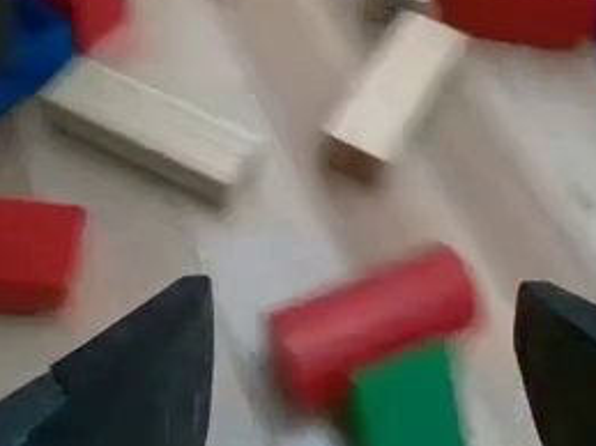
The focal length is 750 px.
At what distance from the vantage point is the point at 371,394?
20.5cm

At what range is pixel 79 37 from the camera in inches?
11.02

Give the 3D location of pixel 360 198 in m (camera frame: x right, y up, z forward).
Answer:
(0.022, 0.009, 0.267)

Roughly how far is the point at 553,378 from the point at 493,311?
156 mm

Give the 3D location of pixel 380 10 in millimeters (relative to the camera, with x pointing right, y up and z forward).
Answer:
(35, 90, 312)

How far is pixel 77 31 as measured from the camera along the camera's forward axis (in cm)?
27.7

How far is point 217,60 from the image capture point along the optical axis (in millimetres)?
297

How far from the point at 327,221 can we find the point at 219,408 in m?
0.074

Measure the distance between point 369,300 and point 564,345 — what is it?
0.420 feet

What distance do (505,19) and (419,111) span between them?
0.218 feet

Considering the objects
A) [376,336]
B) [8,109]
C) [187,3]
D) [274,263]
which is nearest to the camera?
[376,336]

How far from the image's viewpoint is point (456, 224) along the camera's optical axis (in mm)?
264

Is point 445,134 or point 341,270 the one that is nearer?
point 341,270

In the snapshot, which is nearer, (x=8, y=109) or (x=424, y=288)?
(x=424, y=288)

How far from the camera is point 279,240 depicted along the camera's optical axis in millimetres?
255

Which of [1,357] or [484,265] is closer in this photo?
[1,357]

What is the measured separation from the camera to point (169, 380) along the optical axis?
8.2cm

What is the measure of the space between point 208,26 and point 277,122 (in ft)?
0.189

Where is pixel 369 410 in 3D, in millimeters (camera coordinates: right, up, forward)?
(19, -50, 205)

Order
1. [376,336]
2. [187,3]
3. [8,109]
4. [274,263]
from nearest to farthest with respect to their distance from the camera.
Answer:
[376,336], [274,263], [8,109], [187,3]

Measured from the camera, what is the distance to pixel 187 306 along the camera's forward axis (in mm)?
95

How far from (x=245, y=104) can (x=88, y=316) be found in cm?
10.0

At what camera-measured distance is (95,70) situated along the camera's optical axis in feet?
0.882
